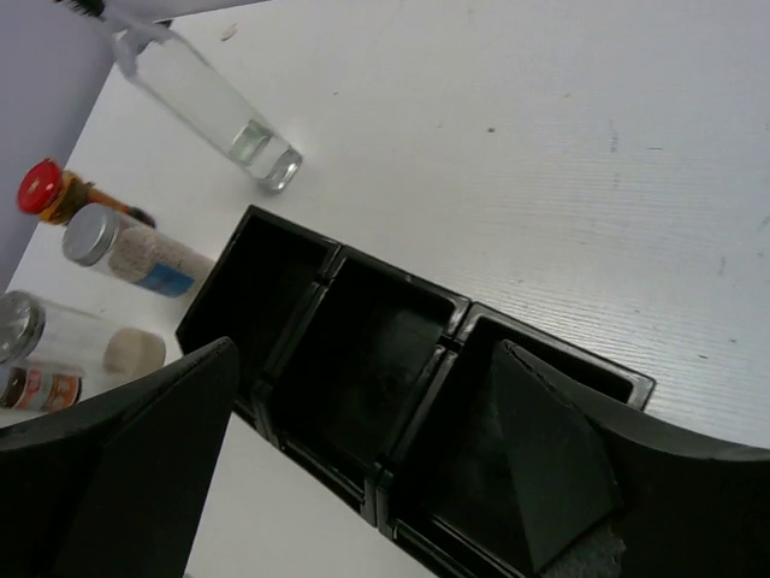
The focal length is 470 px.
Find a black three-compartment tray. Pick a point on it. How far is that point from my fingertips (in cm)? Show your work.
Where the fingertips would meet: pixel (365, 348), depth ~ 14.9 cm
Black three-compartment tray: pixel (365, 358), depth ~ 43.1 cm
Ahead = object depth - fingertip depth = 43.1 - 14.9 = 28.2 cm
Right of the fingertips ~ -1.2 cm
Down from the fingertips ~ 4.0 cm
Total distance = sqrt(ahead**2 + right**2 + down**2) = sqrt(28.2**2 + (-1.2)**2 + 4.0**2) = 28.5 cm
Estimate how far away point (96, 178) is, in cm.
71.9
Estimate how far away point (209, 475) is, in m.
0.125
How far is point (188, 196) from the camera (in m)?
0.612
